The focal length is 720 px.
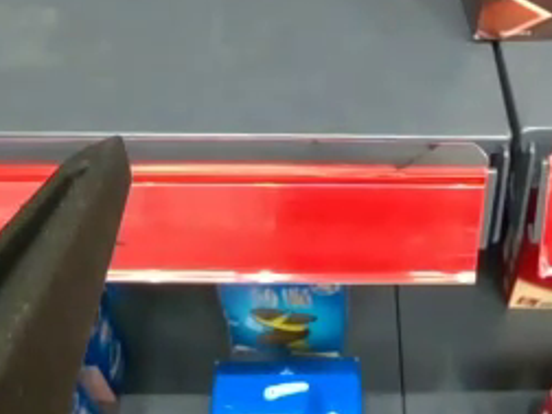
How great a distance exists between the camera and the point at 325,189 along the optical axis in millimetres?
215

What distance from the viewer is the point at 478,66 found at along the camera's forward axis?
230mm

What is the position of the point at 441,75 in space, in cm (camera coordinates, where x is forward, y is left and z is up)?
(22.8, -5.4, 4.3)

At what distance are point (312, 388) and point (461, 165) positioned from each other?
11.29 inches

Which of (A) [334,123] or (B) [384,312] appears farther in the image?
(B) [384,312]

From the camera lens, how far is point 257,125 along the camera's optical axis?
22.2 cm

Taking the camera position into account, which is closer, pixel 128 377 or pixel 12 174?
pixel 12 174

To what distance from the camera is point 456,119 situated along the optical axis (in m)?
0.216

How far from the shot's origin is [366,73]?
232mm

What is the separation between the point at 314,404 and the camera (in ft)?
1.505

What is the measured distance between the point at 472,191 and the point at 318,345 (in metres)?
0.392

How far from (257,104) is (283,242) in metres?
0.044

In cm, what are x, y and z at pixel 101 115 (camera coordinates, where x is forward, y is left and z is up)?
(23.0, 5.3, 2.9)

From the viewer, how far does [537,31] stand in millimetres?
232

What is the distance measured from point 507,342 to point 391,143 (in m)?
0.431

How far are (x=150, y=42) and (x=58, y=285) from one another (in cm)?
16.9

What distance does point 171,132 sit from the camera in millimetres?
223

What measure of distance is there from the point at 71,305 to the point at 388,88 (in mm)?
151

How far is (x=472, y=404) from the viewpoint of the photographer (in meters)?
0.565

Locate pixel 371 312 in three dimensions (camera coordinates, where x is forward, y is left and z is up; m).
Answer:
(0.620, -0.084, -0.091)
